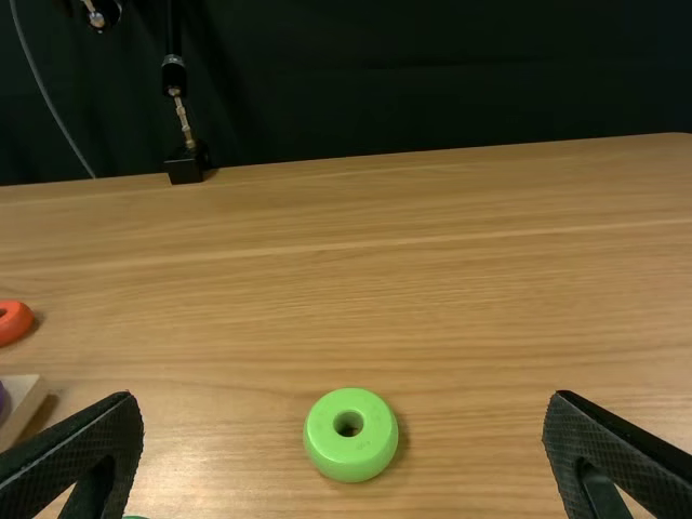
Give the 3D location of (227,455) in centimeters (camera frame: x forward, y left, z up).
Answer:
(24.8, 6.6, -11.6)

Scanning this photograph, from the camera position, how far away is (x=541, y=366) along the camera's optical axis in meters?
0.28

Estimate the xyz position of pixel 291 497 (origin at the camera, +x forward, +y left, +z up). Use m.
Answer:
(0.224, 0.026, -0.128)

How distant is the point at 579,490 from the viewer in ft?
0.27

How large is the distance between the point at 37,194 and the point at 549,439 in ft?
2.36

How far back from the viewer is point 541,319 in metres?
0.32

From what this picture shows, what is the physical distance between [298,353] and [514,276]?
0.637 feet

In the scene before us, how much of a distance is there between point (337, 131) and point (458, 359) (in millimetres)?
503

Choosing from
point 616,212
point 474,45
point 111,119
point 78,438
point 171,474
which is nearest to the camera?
point 78,438

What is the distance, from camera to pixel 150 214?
1.699 feet

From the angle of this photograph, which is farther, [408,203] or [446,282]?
[408,203]

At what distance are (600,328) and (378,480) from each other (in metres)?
0.20

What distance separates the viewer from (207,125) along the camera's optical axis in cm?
70.4

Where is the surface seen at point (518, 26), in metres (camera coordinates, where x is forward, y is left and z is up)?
(0.594, -0.257, 0.337)

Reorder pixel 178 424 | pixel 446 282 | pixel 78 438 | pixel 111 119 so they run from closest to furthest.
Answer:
pixel 78 438
pixel 178 424
pixel 446 282
pixel 111 119

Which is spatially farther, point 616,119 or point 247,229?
point 616,119

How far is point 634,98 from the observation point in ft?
2.08

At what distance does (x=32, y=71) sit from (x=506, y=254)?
766mm

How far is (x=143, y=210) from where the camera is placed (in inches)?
20.81

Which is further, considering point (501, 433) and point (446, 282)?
point (446, 282)

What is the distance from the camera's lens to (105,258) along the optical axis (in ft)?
1.45

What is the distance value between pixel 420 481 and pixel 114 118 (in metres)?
0.73

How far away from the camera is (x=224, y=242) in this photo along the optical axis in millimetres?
445
